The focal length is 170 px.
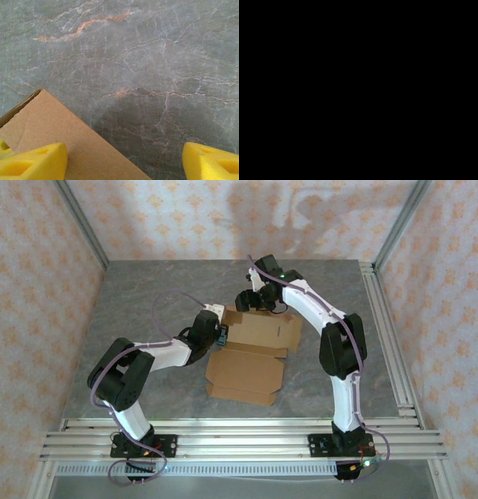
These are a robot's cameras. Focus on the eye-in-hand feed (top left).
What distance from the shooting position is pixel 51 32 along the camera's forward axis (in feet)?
0.875

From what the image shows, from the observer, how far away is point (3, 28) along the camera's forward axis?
316 millimetres

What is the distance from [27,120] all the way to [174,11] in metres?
0.183

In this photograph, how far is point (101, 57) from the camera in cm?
23.0

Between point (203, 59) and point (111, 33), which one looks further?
point (111, 33)

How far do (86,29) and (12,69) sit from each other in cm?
17.4

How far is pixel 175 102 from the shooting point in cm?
19.1

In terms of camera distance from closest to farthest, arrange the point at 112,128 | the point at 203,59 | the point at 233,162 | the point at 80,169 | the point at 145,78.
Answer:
the point at 233,162 < the point at 80,169 < the point at 203,59 < the point at 145,78 < the point at 112,128

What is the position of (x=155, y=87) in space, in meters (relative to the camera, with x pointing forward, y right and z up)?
(0.200, 0.044, 0.004)

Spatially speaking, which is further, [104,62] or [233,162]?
[104,62]

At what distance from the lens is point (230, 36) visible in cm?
16.6

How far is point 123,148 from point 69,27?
19.4 centimetres

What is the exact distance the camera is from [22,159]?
0.073m

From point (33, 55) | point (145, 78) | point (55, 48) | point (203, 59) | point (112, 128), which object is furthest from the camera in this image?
point (33, 55)

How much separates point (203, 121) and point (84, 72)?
16.8 cm

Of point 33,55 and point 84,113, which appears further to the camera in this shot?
point 33,55

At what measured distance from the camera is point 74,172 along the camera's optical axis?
90 millimetres

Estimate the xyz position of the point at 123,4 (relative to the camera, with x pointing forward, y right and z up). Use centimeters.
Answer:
(21.4, 0.5, 11.2)

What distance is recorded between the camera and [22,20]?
0.968 ft

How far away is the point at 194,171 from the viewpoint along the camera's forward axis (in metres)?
0.079

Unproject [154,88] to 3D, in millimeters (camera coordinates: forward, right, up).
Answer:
(201, 42, 2)

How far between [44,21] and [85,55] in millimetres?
103
